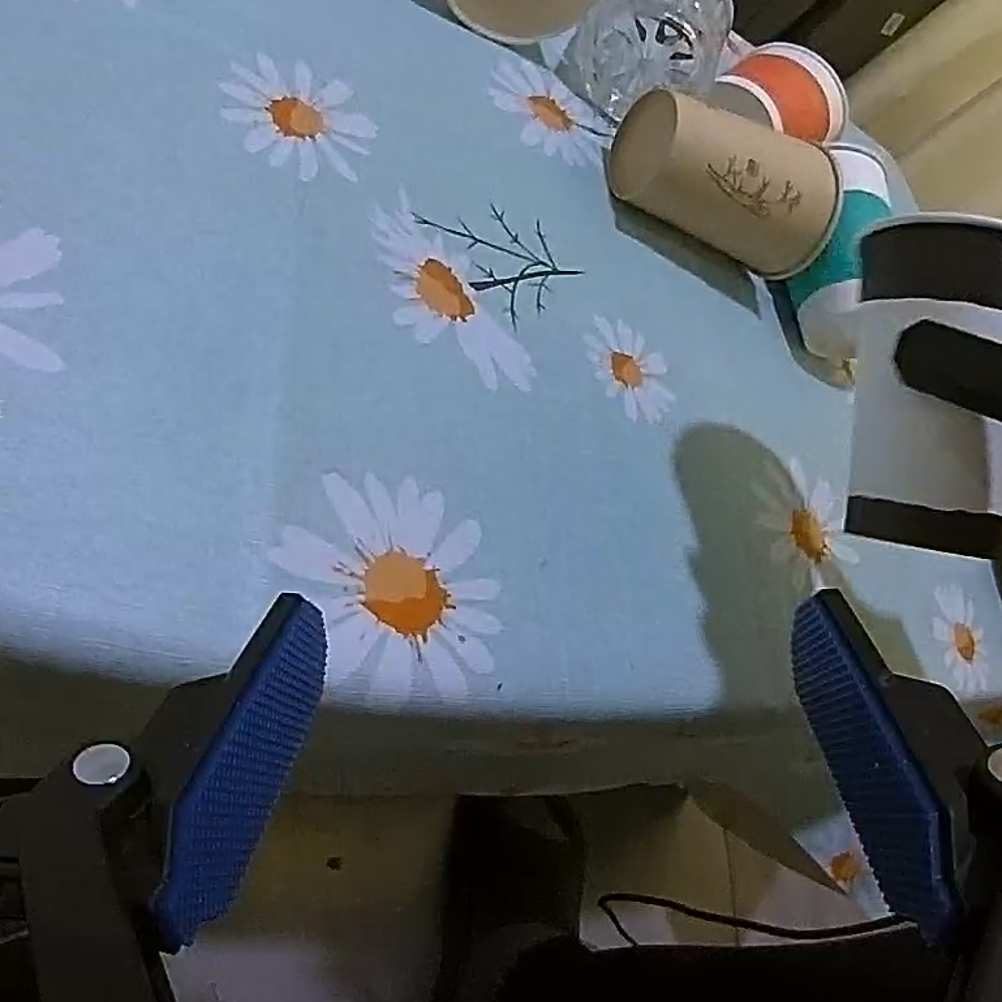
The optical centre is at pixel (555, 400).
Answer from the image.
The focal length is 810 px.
Operator: Give the kraft cup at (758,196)'s coordinates in the camera frame, in centimetres, with axes x right, y down, z forward.
Robot: [8.2, -8.6, 32.4]
